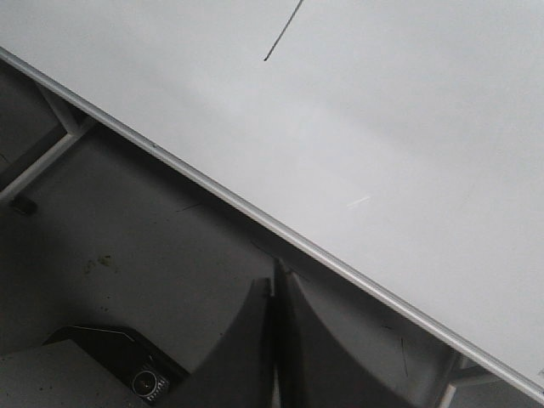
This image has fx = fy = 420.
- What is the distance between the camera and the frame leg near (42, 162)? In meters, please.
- about 1.287 meters
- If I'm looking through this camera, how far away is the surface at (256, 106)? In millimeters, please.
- about 462 millimeters
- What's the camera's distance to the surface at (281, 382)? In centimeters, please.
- about 9.5 centimeters
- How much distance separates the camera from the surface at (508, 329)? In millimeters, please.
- about 420 millimeters
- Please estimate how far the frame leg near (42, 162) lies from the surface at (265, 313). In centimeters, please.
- about 138.6 centimeters
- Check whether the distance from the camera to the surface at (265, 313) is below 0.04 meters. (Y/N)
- N
